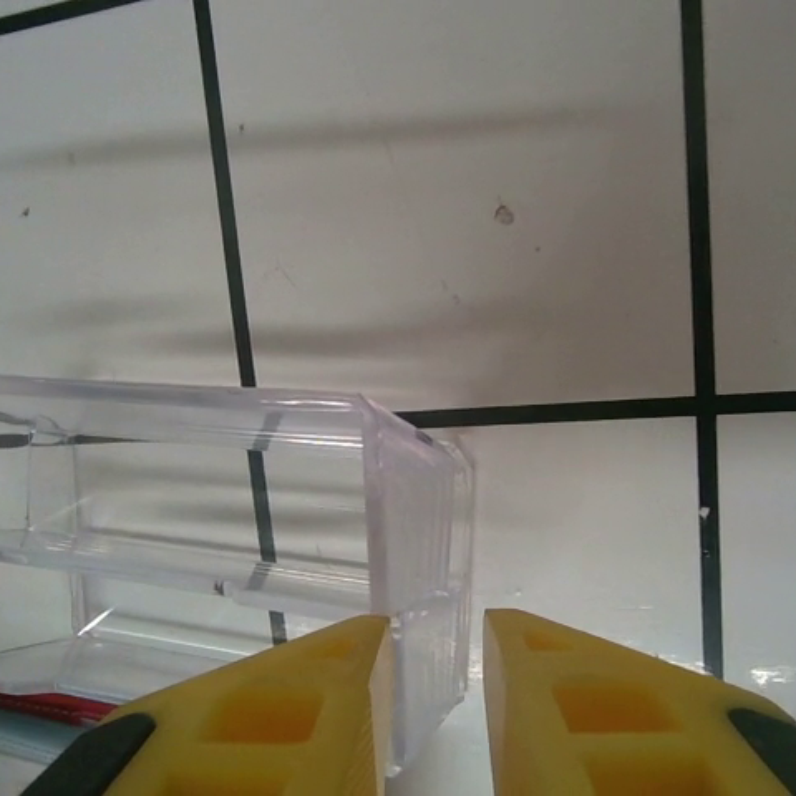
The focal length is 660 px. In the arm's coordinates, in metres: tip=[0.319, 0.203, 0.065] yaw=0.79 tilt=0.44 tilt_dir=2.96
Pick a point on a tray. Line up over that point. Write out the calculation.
Tray: at (191, 418)
Going straight down, the gripper lands at: (495, 535)
Offset right in the image ~ -0.073 m
Offset up in the image ~ 0.026 m
Image right, in the arm's axes = (cos(yaw), sin(yaw)) = (cos(0.79), sin(0.79)) = (0.704, 0.710)
Image up, in the arm's axes = (-sin(yaw), cos(yaw)) = (-0.710, 0.704)
Move = offset right * image right + offset up * image up = -0.073 * (0.704, 0.710) + 0.026 * (-0.710, 0.704) = (-0.070, -0.034) m
Goal = tip + move = (0.319, 0.203) + (-0.070, -0.034) = (0.249, 0.169) m
Distance to move = sqrt((-0.070)**2 + (-0.034)**2) = 0.078 m
Lined up before moving (within 0.02 m)? 0.078 >= 0.02, so no
